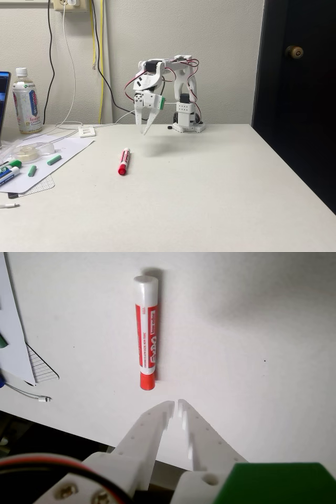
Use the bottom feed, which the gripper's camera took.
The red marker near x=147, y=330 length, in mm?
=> Roughly 115 millimeters
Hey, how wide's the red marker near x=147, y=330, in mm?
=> Roughly 17 millimeters
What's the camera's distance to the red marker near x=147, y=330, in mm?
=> Roughly 156 millimeters
